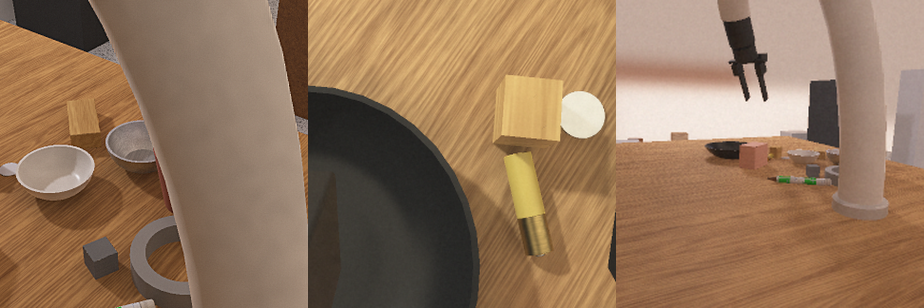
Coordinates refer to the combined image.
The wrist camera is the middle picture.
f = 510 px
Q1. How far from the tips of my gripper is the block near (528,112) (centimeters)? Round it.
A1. 15 centimeters

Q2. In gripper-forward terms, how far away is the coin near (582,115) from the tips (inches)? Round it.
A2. 7 inches

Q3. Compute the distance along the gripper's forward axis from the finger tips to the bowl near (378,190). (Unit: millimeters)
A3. 148 millimeters

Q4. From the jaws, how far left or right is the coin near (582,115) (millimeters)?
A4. 74 millimeters to the right

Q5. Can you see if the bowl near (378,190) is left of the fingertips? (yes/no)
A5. yes

